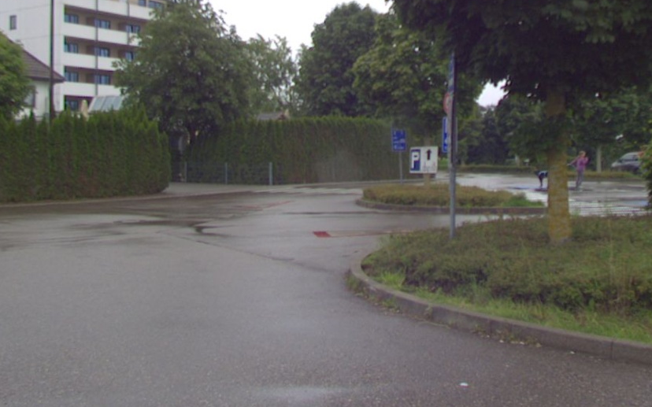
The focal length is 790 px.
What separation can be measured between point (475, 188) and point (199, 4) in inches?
774

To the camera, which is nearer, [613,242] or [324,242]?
[613,242]

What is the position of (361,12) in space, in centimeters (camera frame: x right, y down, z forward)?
(235, -1217, 5076)

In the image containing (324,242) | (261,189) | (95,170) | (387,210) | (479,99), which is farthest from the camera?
(261,189)

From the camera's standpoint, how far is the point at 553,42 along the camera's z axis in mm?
7587

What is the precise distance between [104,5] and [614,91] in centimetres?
7657

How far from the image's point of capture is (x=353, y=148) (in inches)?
1572

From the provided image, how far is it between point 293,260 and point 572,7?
5.36m

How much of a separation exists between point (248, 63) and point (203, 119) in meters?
4.17

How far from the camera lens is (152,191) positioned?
29730 mm

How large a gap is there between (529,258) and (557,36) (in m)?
2.10

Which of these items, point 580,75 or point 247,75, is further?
point 247,75

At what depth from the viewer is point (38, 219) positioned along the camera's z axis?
1065 inches

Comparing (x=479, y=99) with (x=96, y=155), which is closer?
(x=479, y=99)

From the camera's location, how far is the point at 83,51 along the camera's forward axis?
78218 millimetres

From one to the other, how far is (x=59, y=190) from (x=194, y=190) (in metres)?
7.99

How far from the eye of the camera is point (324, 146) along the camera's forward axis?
37696 mm

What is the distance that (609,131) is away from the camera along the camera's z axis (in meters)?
39.6

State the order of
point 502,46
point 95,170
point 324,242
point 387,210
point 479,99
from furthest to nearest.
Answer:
point 95,170
point 479,99
point 387,210
point 324,242
point 502,46

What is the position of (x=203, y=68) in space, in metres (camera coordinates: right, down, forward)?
(-5.36, -5.78, 33.99)

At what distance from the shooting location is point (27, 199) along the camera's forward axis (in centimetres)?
2688

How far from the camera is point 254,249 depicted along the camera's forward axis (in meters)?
12.1

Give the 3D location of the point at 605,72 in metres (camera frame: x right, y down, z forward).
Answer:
(2.92, -1.33, 8.09)
